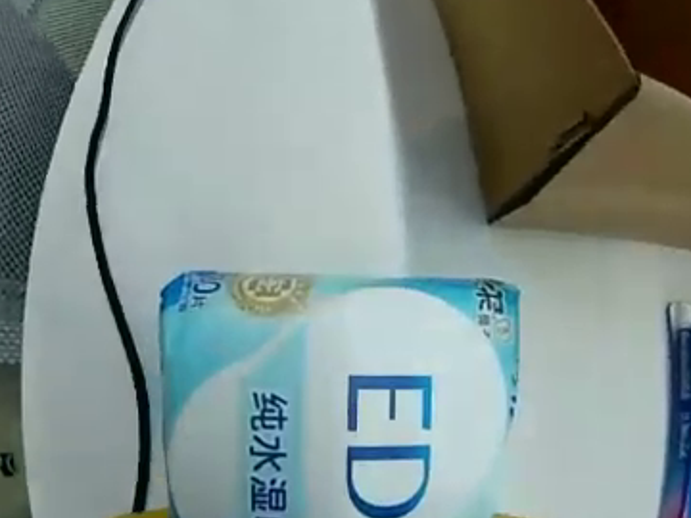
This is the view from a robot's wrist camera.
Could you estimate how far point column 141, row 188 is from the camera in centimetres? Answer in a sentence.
From the viewpoint of this photo, point column 141, row 188 is 14.8 centimetres away.
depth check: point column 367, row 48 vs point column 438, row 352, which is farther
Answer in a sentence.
When point column 367, row 48 and point column 438, row 352 are compared by camera distance, the farther is point column 367, row 48.
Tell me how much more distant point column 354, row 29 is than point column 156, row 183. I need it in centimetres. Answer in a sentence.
Point column 354, row 29 sits deeper in the scene than point column 156, row 183, by 3.1 centimetres.
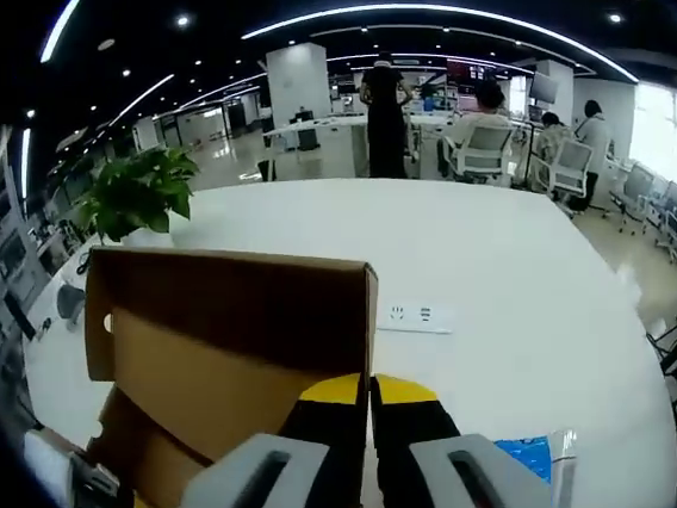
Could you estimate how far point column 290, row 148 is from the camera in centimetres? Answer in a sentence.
From the viewpoint of this photo, point column 290, row 148 is 437.1 centimetres away.
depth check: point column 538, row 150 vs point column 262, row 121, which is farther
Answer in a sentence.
When point column 538, row 150 and point column 262, row 121 are compared by camera distance, the farther is point column 262, row 121.
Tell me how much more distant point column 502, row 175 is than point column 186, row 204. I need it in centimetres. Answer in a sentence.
Point column 502, row 175 sits deeper in the scene than point column 186, row 204, by 134.1 centimetres.
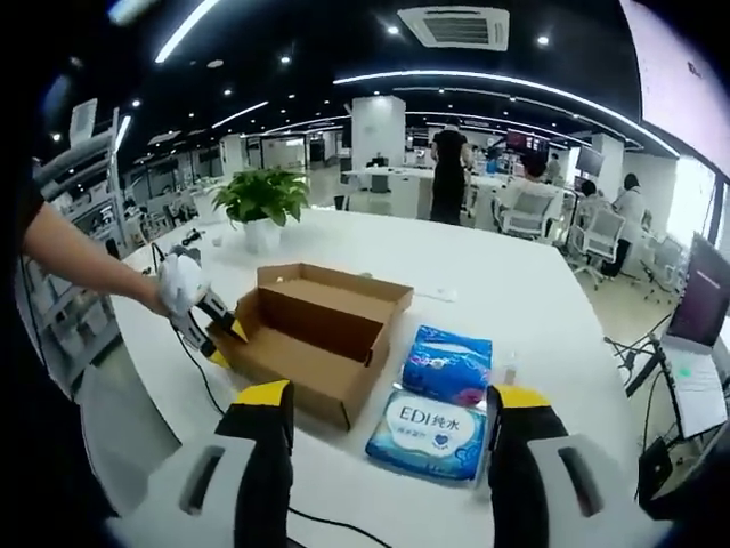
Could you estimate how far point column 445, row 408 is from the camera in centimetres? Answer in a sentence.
From the viewpoint of this photo, point column 445, row 408 is 27.0 centimetres away.
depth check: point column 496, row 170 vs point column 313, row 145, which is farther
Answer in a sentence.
When point column 496, row 170 and point column 313, row 145 are compared by camera distance, the farther is point column 313, row 145.
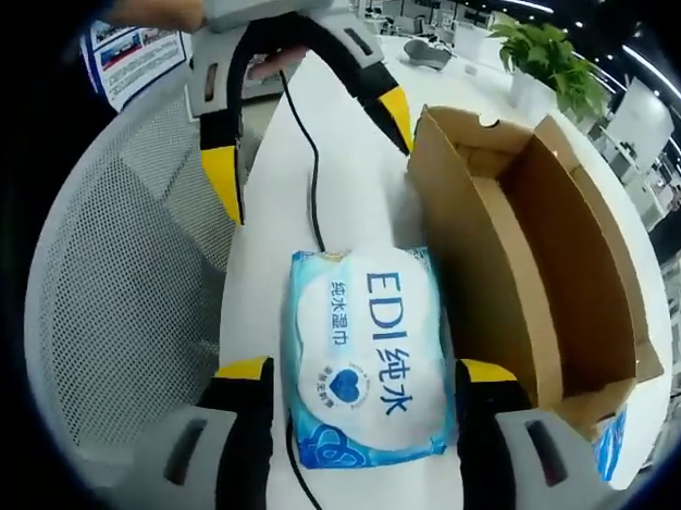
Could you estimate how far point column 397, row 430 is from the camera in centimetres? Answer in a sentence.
From the viewpoint of this photo, point column 397, row 430 is 8.3 centimetres away.
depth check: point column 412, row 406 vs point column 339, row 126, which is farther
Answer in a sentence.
When point column 412, row 406 and point column 339, row 126 are compared by camera distance, the farther is point column 339, row 126.
